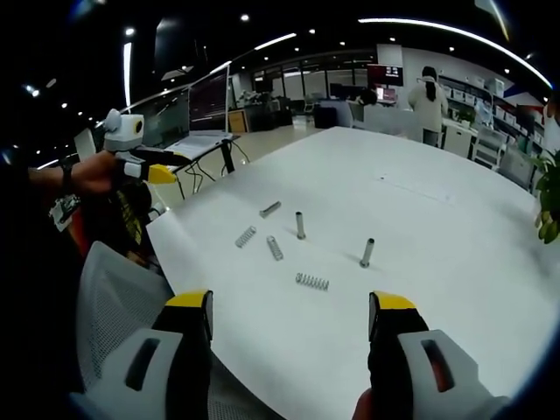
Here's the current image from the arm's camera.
* **the spot at pixel <174, 332> ↔ the spot at pixel <185, 221> distance (cm):** 46.8
* **point-to-point distance the spot at pixel <213, 205>–the spot at pixel <224, 247> (cm):** 18.4
* **Euclidean distance the spot at pixel <333, 256> to the spot at pixel <308, 231> (cm):** 8.1
* **more distant of the spot at pixel <375, 328> / the spot at pixel <224, 247>:** spot at pixel <224, 247>
* **distance camera to the spot at pixel <333, 256> (cm):** 31.0
* **the spot at pixel <308, 231> depth value (cm):** 36.9
* **camera distance the spot at pixel <185, 221> minus the spot at pixel <174, 332> (cm):** 40.5
* **the spot at pixel <213, 205> z distance from camera (cm):** 49.9
